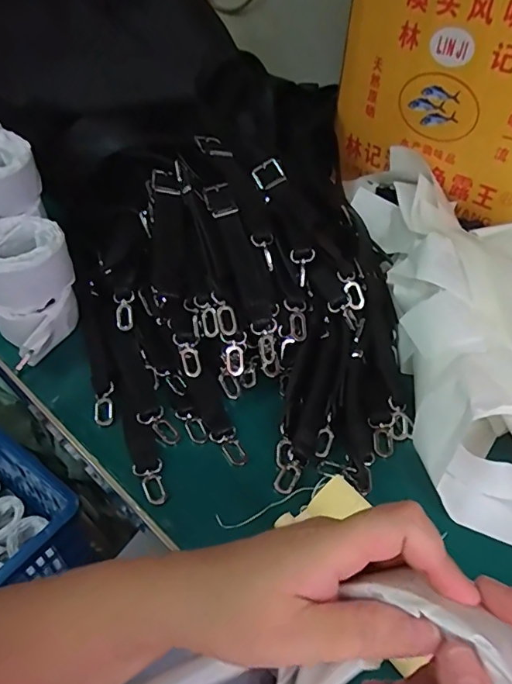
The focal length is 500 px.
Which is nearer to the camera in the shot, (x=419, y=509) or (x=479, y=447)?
(x=419, y=509)

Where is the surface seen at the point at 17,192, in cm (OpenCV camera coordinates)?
(-25.9, -16.1, 54.7)

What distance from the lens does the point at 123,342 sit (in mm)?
520

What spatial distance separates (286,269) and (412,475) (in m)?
0.236

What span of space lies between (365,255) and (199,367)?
23.9cm

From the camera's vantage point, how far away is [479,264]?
20.44 inches

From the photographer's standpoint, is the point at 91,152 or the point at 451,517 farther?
the point at 91,152

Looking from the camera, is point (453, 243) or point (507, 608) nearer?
point (507, 608)

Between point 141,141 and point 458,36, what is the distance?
0.379m

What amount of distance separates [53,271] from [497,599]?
0.461 metres

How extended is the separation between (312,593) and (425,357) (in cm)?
33.2

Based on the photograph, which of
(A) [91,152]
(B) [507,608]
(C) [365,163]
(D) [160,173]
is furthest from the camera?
(C) [365,163]

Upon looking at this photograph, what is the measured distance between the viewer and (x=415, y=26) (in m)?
0.601

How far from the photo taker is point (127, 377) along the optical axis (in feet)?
1.653

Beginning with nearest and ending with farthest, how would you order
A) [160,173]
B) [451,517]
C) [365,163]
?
1. [451,517]
2. [160,173]
3. [365,163]

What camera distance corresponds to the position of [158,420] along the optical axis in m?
0.468

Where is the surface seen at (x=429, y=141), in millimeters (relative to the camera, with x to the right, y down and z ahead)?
(220, -253, 661)

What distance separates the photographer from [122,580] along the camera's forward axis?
0.242 meters

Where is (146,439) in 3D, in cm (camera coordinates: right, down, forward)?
(-10.3, 9.1, 45.7)

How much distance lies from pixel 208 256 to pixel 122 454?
203 millimetres

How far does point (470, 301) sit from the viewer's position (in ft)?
1.626

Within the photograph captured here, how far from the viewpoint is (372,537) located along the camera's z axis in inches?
7.79

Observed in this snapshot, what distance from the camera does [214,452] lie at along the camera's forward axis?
1.507 ft
